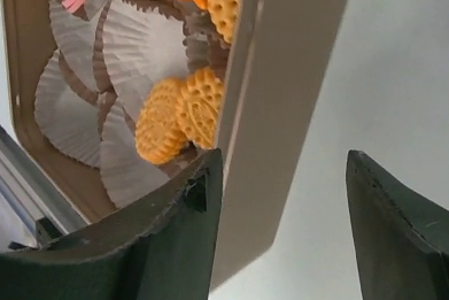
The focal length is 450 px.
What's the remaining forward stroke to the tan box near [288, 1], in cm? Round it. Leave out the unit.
4

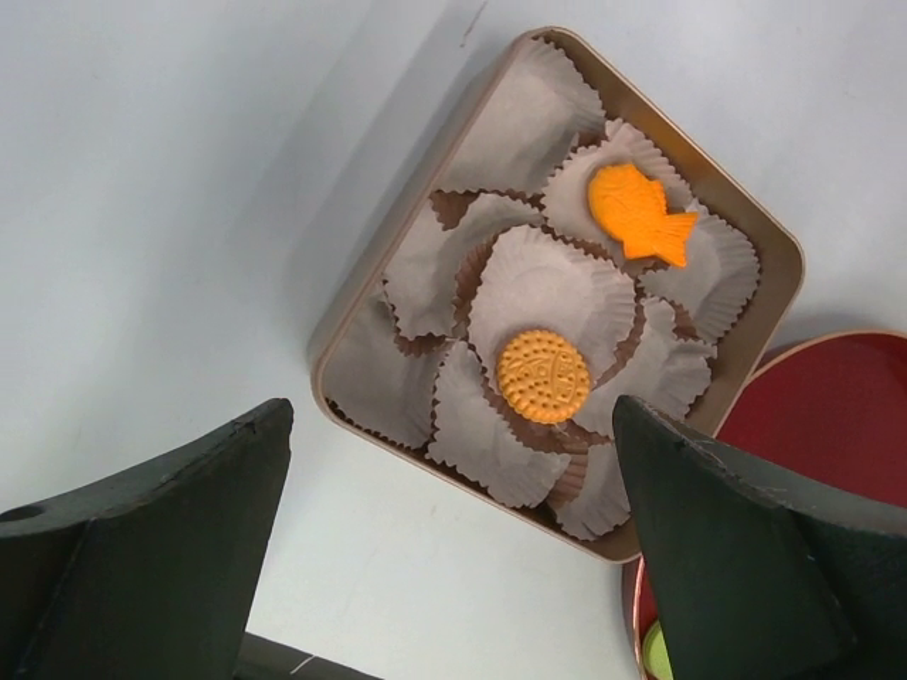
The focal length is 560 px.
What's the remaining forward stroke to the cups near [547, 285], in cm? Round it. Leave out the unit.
13

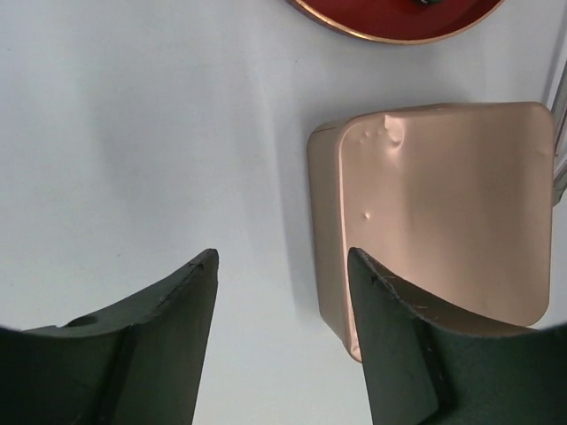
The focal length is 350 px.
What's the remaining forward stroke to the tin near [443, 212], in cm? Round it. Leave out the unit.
8

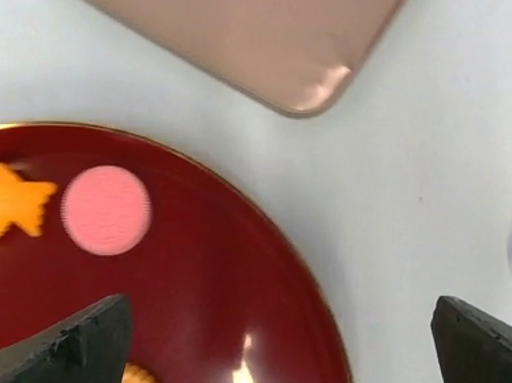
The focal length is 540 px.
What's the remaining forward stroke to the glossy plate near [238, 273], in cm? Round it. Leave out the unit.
8

